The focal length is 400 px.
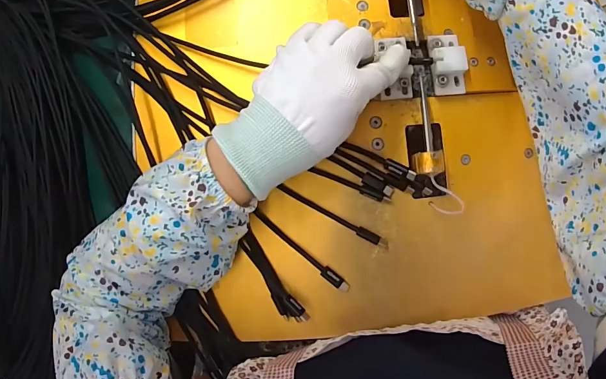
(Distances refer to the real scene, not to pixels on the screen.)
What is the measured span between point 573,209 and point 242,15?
31.1 cm

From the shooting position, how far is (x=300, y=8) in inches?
12.40

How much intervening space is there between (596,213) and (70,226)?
0.42 meters

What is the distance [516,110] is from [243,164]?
9.21 inches

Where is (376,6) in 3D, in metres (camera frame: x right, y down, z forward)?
(0.061, -0.157, 0.310)

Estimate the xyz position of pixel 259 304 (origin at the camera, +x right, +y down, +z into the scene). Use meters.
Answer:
(-0.038, 0.097, 0.325)

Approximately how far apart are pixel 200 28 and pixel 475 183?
27.6 centimetres

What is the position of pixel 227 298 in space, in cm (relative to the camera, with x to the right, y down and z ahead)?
(-6.6, 9.5, 33.1)

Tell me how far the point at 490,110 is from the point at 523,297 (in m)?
0.17

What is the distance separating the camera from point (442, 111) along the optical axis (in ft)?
1.01

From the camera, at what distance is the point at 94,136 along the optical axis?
1.092 feet

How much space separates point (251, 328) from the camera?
1.085 ft

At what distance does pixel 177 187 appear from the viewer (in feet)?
0.83

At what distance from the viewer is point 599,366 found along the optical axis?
6.14 inches

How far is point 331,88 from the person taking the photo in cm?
22.6

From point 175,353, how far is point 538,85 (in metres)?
0.38

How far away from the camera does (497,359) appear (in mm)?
228

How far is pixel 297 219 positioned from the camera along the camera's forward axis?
32.1 cm
